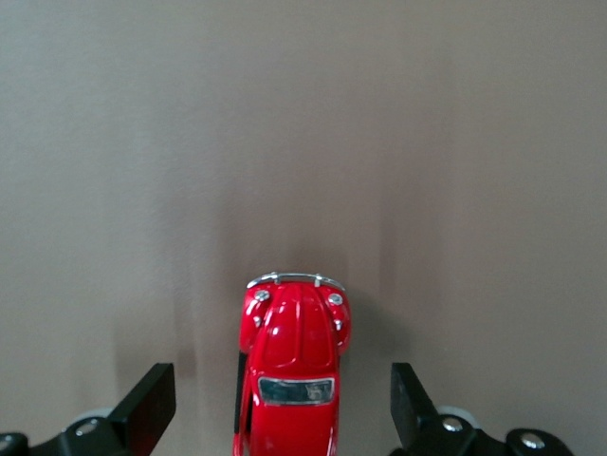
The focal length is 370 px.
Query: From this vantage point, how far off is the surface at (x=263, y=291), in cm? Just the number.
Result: 13.8
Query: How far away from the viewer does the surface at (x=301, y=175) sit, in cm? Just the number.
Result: 16.3
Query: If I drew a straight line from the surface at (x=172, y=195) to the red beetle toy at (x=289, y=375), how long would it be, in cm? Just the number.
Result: 8.8
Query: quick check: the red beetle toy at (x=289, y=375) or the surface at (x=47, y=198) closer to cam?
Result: red beetle toy at (x=289, y=375)
